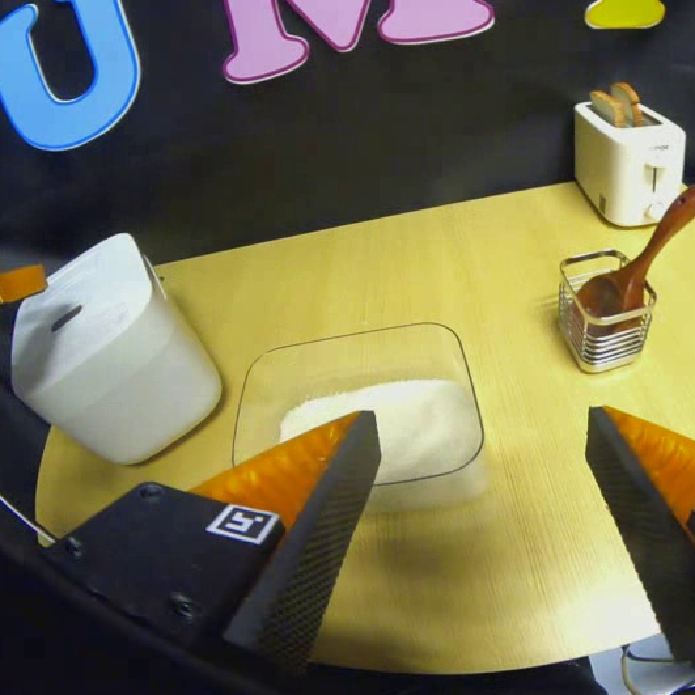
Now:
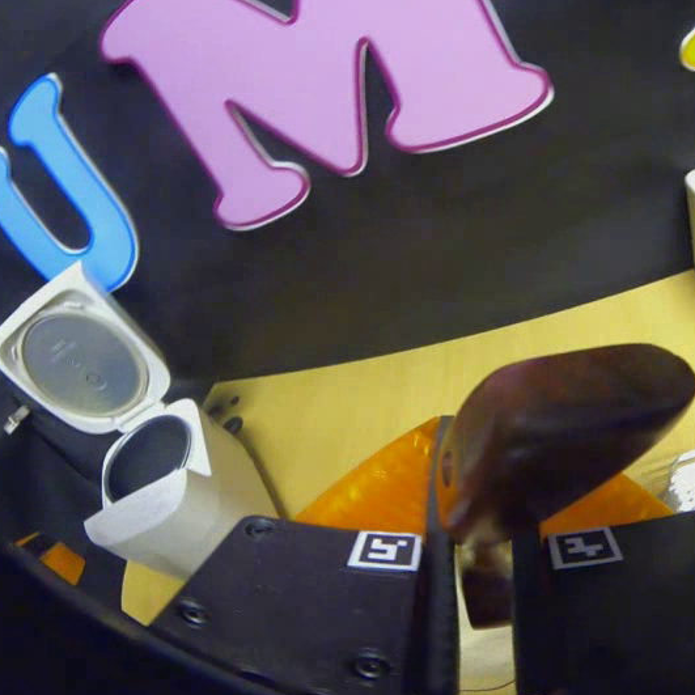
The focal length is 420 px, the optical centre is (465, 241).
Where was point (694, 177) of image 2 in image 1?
[581, 106]
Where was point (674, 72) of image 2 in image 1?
[580, 27]
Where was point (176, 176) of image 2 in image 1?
[194, 41]
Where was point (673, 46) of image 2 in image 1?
[581, 9]
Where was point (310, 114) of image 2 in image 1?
[328, 5]
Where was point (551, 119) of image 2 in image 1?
[489, 41]
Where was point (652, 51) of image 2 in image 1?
[568, 10]
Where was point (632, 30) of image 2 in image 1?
out of view
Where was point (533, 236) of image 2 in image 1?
[455, 129]
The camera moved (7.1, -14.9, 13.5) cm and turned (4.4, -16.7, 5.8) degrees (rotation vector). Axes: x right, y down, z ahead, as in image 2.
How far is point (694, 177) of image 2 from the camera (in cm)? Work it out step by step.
Same point in image 1: (581, 106)
Lens distortion: too large to triangulate
Depth by eye ≈ 46.1 cm
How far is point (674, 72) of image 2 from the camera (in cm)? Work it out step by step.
Same point in image 1: (580, 27)
Lens distortion: too large to triangulate
Depth by eye ≈ 36.4 cm
